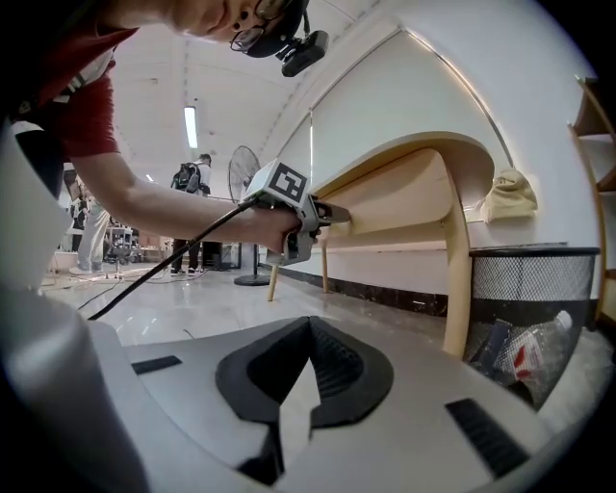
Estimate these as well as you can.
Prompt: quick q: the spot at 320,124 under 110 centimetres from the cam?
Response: No.

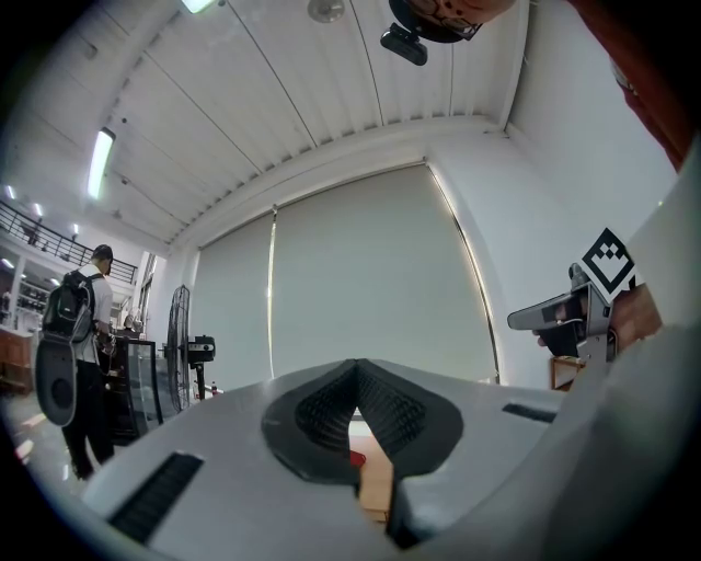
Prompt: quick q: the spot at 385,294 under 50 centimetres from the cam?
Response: No.

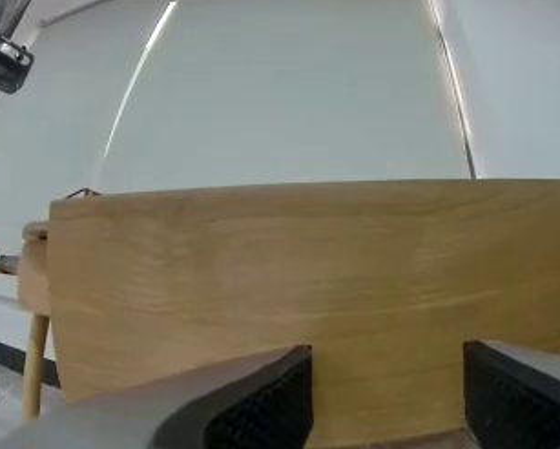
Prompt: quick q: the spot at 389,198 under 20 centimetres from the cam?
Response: Yes.

